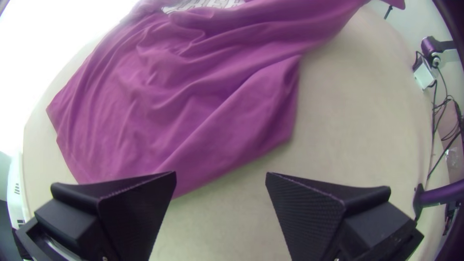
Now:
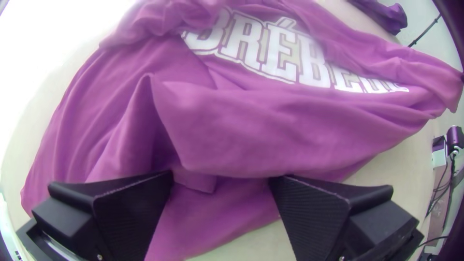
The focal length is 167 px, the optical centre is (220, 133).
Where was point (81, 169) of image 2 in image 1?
[102, 65]
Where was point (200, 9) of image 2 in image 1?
out of view
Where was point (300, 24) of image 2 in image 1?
out of view
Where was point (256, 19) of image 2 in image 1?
out of view
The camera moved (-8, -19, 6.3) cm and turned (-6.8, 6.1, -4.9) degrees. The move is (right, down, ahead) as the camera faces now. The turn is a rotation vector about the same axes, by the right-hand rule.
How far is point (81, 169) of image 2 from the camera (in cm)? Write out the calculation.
Same point in image 1: (102, 65)
Lens distortion: too large to triangulate
Depth by eye ≈ 11.4 cm
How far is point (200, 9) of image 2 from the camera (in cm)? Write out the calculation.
Same point in image 1: out of view, so can't triangulate
Depth by eye ≈ 12.6 cm
